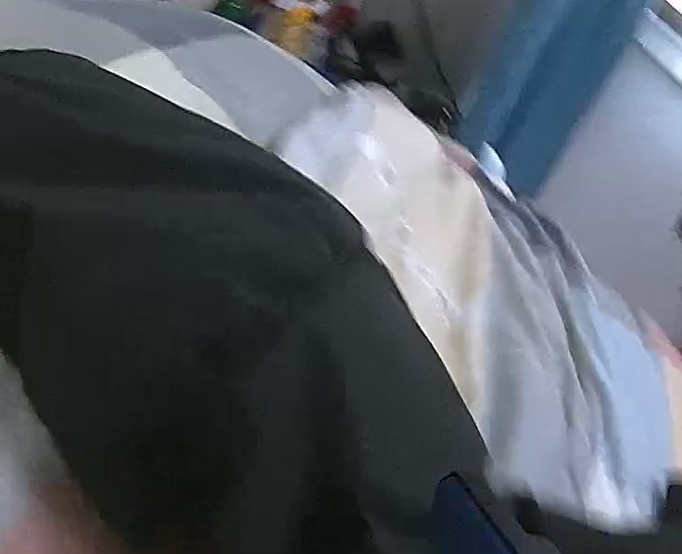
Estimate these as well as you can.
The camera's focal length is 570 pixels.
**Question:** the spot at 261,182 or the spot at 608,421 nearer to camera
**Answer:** The spot at 261,182

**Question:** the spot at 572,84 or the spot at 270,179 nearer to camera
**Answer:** The spot at 270,179

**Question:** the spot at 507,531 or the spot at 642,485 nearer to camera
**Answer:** The spot at 507,531

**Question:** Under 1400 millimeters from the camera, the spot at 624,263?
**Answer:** No

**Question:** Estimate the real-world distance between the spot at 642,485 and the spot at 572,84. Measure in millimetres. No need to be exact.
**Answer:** ~1580 millimeters

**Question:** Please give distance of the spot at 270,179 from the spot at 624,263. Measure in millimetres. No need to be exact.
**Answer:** ~2213 millimeters

